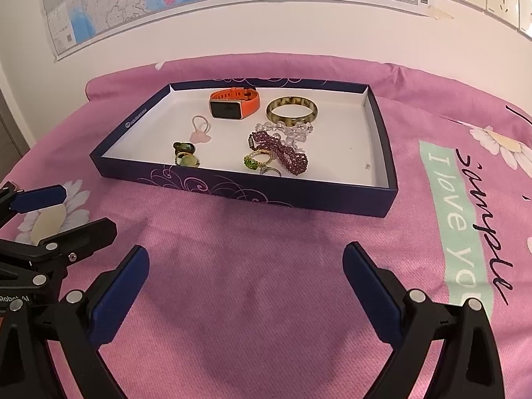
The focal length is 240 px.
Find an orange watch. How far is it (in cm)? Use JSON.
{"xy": [235, 103], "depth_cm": 27.1}
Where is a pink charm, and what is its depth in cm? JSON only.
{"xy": [199, 136], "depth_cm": 26.1}
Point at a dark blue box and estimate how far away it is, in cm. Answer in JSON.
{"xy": [300, 191], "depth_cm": 16.6}
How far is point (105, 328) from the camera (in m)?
0.056
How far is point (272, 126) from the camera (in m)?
0.253
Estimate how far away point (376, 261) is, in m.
0.137
